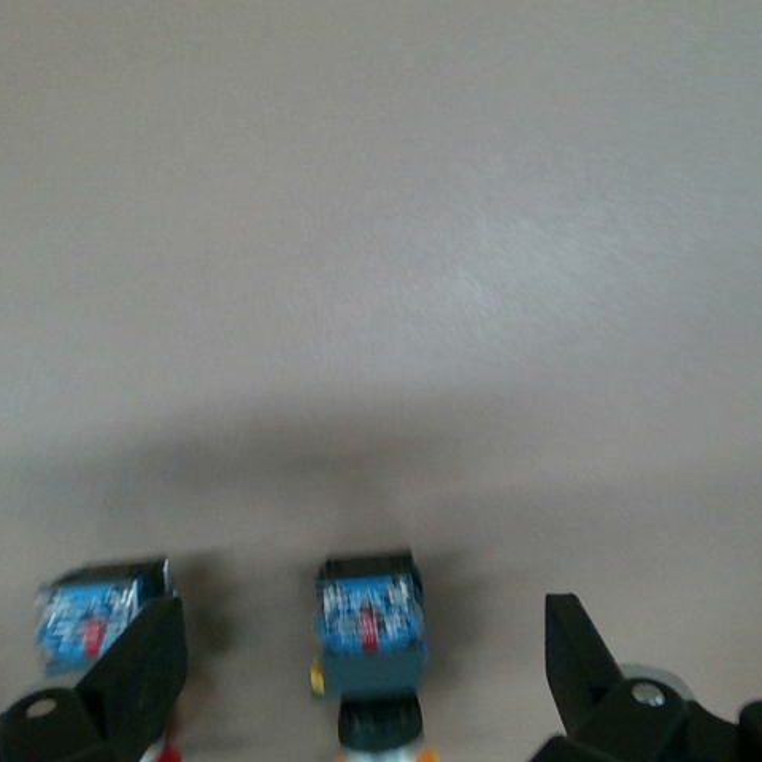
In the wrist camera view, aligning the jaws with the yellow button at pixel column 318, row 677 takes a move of 1.9 centimetres left and 4.6 centimetres down.
